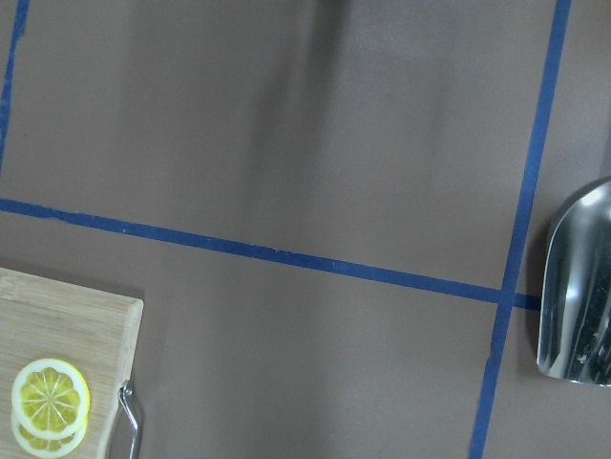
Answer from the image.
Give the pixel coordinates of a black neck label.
not in frame
